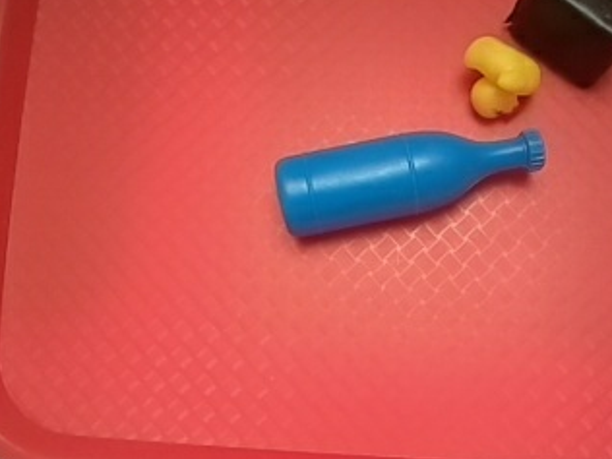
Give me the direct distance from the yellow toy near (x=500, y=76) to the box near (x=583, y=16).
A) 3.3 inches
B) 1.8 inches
B
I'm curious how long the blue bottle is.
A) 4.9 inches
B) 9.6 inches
A
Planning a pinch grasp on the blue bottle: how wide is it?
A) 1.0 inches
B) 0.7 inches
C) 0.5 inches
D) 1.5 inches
D
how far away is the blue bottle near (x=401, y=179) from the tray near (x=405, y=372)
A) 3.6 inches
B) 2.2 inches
A
